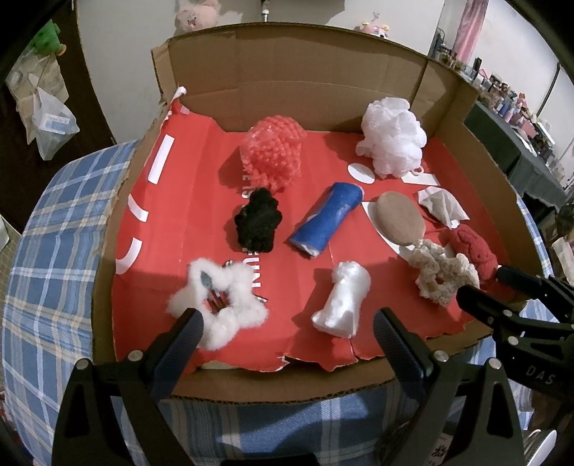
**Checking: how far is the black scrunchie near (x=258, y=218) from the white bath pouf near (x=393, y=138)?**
15.1 centimetres.

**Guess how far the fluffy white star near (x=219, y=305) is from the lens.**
13.5 centimetres.

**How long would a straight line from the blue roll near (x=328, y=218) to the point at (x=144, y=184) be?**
14.6 centimetres.

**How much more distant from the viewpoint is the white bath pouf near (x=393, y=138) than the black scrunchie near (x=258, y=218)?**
2.8 centimetres.

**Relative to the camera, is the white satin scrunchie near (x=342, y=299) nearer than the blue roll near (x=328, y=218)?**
Yes.

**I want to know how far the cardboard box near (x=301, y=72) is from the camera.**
17.5 centimetres.

